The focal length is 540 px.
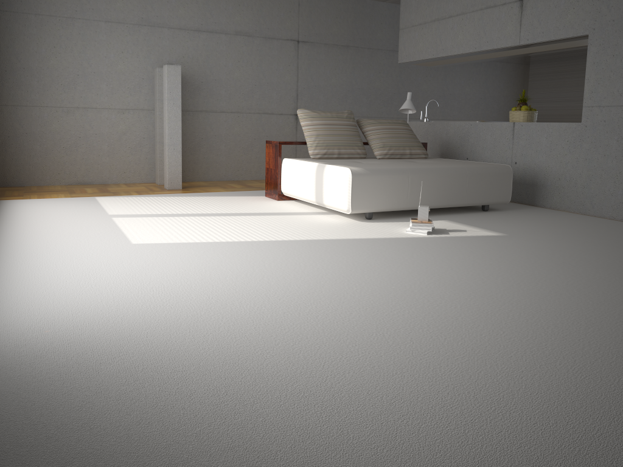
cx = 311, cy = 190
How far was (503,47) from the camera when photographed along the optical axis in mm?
6890

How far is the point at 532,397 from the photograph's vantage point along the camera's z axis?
6.06 ft

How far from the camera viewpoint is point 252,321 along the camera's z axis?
2496 mm

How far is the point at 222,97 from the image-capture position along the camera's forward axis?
8.50 meters

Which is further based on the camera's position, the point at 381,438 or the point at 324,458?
the point at 381,438

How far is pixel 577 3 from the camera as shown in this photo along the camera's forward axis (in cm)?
594

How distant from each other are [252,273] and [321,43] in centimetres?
663

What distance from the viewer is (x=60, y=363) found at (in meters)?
2.02

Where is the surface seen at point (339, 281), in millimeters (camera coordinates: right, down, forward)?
(163, 539, 3173)

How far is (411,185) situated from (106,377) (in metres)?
3.96

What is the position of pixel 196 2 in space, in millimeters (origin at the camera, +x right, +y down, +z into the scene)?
(-1736, -2844, 8142)

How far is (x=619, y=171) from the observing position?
5.59 m

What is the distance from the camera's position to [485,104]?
1104 cm

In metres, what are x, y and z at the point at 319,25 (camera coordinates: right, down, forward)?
(0.14, -2.79, 9.12)

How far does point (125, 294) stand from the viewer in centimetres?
285

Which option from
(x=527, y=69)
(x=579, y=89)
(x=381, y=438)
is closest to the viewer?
(x=381, y=438)

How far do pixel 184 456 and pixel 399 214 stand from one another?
4.44 m

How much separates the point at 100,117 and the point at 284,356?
21.4 ft

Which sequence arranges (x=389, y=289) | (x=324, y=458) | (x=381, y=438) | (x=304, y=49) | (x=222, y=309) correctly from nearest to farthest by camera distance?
(x=324, y=458) < (x=381, y=438) < (x=222, y=309) < (x=389, y=289) < (x=304, y=49)

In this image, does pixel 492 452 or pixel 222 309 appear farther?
pixel 222 309

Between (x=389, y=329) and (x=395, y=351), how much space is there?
0.23 meters

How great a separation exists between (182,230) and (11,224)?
1503 millimetres

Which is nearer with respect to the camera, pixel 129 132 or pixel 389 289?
pixel 389 289
